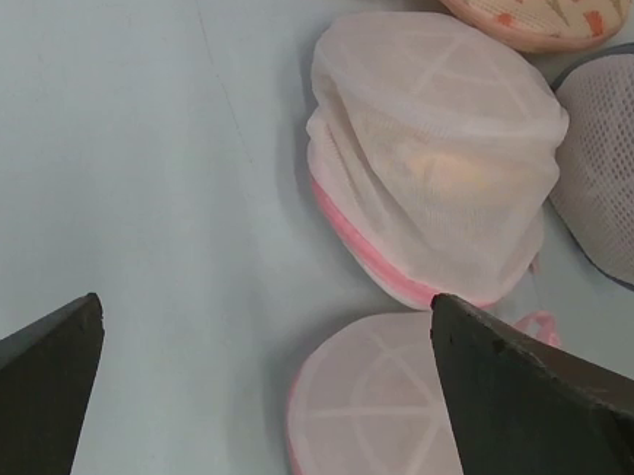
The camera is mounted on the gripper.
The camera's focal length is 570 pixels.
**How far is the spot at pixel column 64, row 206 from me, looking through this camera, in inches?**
13.1

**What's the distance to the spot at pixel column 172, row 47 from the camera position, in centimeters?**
37.1

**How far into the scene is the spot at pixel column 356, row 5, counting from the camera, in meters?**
0.414

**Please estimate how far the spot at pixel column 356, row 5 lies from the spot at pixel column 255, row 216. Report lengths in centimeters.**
17.5

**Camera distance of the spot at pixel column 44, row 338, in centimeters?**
10.9

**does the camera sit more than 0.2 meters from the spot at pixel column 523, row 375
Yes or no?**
no

